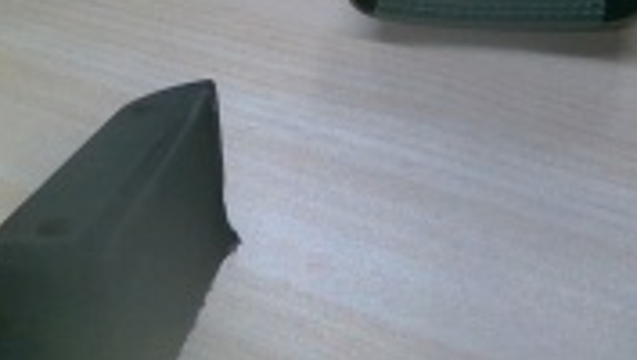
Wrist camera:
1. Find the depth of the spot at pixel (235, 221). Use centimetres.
About 16.7 centimetres
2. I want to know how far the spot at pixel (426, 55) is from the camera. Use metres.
About 0.169 metres
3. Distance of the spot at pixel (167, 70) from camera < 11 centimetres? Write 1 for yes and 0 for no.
0
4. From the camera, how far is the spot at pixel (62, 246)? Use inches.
About 2.7 inches
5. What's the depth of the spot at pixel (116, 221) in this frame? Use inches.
About 2.9 inches
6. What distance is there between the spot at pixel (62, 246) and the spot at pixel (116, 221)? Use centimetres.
About 0.6 centimetres
